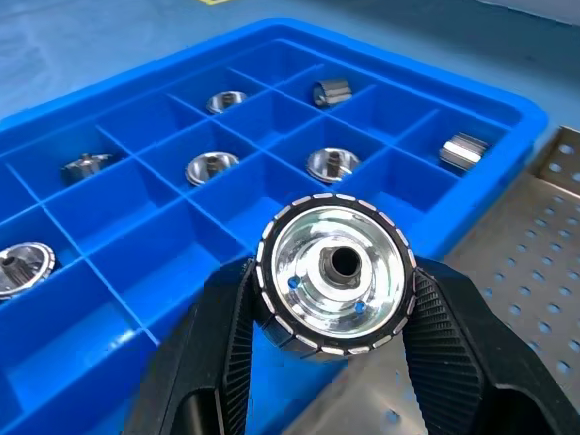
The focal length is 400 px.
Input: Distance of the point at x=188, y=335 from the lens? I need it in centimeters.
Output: I'd estimate 6.7cm.
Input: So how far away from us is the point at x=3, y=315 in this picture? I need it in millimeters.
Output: 164mm, roughly.
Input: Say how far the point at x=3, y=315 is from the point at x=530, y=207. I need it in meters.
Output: Looks like 0.310m.
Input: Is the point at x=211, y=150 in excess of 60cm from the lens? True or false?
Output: false
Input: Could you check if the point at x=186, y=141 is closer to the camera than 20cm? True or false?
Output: false
